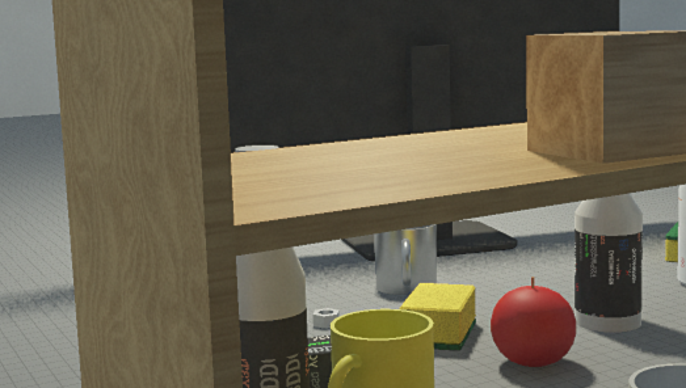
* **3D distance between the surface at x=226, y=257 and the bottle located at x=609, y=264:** 27 inches.
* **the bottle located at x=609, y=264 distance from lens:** 39 inches.
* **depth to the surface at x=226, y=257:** 14 inches.
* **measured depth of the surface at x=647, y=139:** 19 inches.
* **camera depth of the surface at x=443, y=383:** 34 inches.
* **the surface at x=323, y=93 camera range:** 53 inches.
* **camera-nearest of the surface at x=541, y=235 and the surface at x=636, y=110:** The surface at x=636, y=110.
